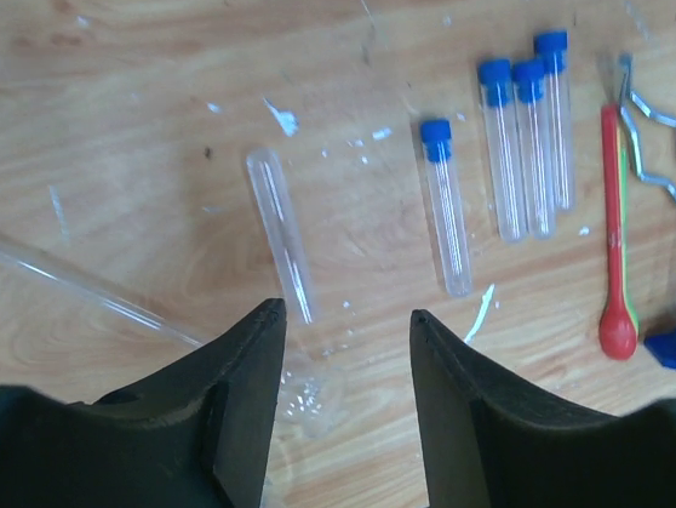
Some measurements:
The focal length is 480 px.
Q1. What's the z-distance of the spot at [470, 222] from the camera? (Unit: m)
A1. roughly 0.227m

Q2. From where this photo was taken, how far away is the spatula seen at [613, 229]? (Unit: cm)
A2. roughly 24.9cm

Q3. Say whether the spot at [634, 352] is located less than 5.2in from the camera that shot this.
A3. no

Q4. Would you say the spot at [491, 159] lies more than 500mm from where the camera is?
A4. no

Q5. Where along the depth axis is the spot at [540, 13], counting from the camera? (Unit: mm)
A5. roughly 209mm

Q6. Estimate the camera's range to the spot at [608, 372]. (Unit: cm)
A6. roughly 28.0cm

